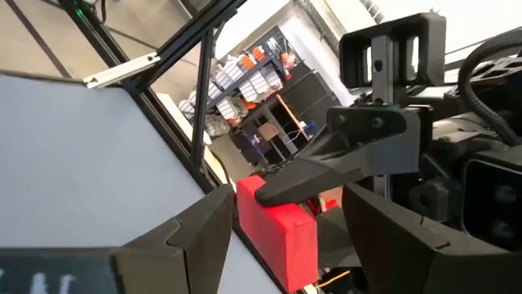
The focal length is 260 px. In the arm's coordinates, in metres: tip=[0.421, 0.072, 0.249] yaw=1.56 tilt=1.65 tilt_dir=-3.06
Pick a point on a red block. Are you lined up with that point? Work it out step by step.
Red block: pixel (280, 227)
Where the gripper would land if lowered straight down: (287, 193)
Error right in the image ≈ 0.004 m
Error up in the image ≈ -0.012 m
Image right, in the arm's axes = (cos(yaw), sin(yaw)) = (cos(1.56), sin(1.56)) = (0.011, 1.000)
Image up, in the arm's axes = (-sin(yaw), cos(yaw)) = (-1.000, 0.011)
Move = error right × image right + error up × image up = 0.004 × (0.011, 1.000) + (-0.012) × (-1.000, 0.011) = (0.012, 0.004) m
Goal = tip + move = (0.421, 0.072) + (0.012, 0.004) = (0.433, 0.076) m
Distance to move = √(0.012² + 0.004²) = 0.013 m
Lined up (within 0.02 m)? 0.013 < 0.02, so yes
